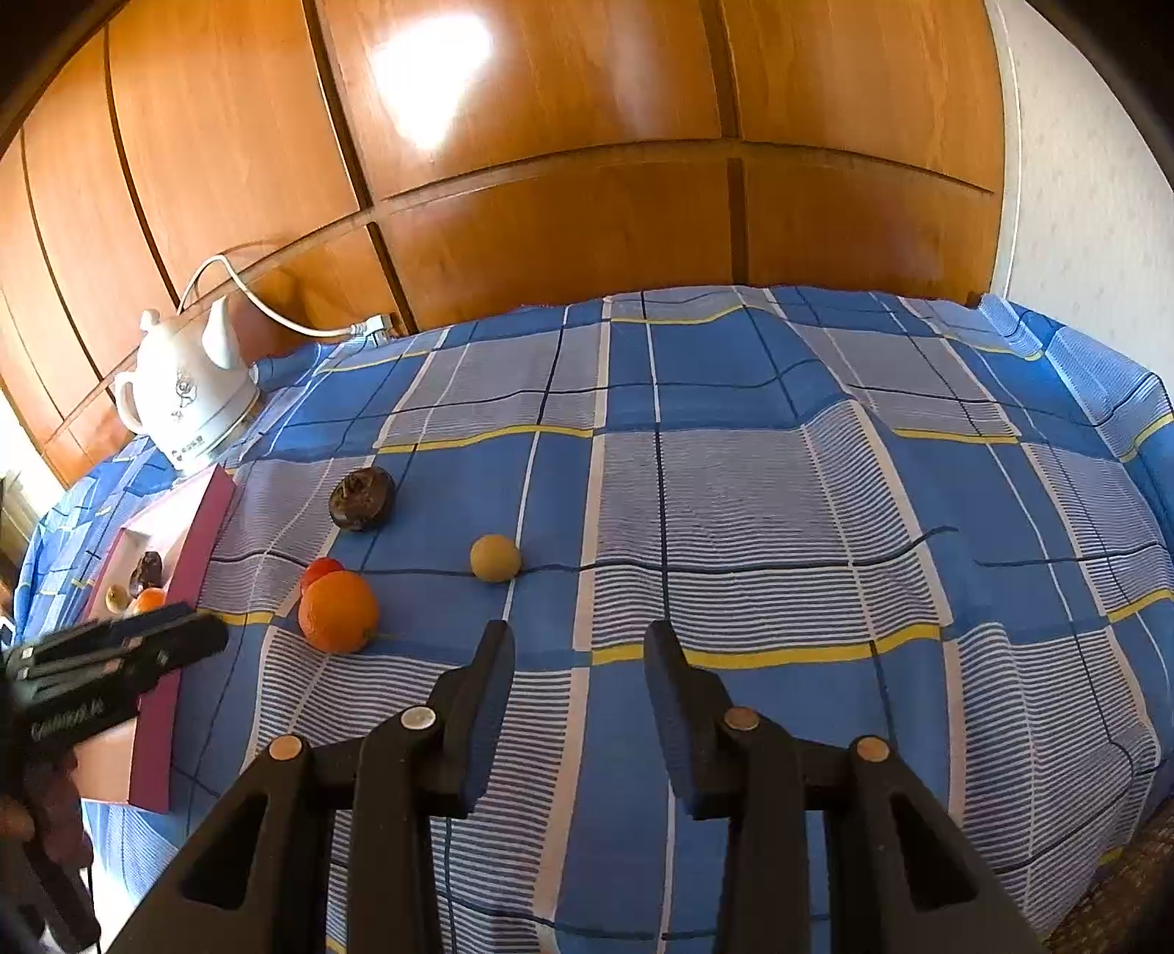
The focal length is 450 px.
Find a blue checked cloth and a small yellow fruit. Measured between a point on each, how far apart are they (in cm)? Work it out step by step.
Blue checked cloth: pixel (899, 514), depth ≈ 18.4 cm
Small yellow fruit: pixel (495, 561), depth ≈ 21.2 cm
Offset across the image ≈ 20.1 cm
Depth offset = 21.2 - 18.4 = 2.8 cm
Total distance = √(offset across the image² + depth offset²) = √(20.1² + 2.8²) = 20.3 cm
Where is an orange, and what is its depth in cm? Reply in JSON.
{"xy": [340, 610], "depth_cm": 18.6}
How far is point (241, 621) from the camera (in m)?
0.22
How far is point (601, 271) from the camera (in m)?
0.44
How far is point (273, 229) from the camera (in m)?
0.37
